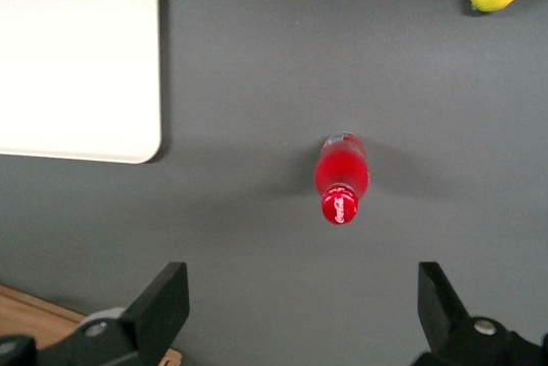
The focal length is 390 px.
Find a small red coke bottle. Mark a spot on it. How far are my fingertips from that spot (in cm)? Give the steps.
Where the fingertips would meet: pixel (298, 269), depth ≈ 15.5 cm
Small red coke bottle: pixel (342, 169), depth ≈ 33.7 cm
Forward = object depth - fingertip depth = 33.7 - 15.5 = 18.2 cm
Right of the fingertips ≈ 2.6 cm
Down from the fingertips ≈ -2.4 cm
Straight-line distance = √(forward² + right² + down²) = √(18.2² + 2.6² + (-2.4)²) = 18.5 cm
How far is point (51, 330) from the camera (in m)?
0.492
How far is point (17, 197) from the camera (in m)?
0.510
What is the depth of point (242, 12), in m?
0.453
